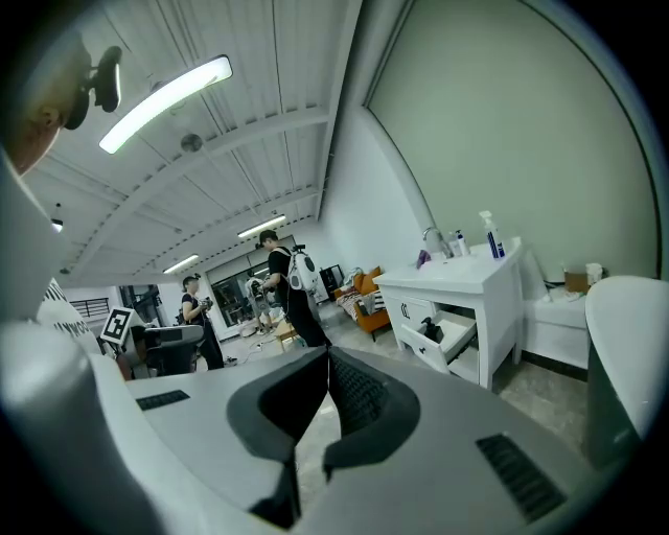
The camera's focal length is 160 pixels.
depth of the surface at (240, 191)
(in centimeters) 240.6 cm
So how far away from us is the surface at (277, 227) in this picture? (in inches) 182.1 in
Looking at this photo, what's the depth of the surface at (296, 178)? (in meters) 2.757 m
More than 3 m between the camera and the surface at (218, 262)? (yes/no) Yes
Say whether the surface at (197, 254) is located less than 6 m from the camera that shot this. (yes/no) Yes
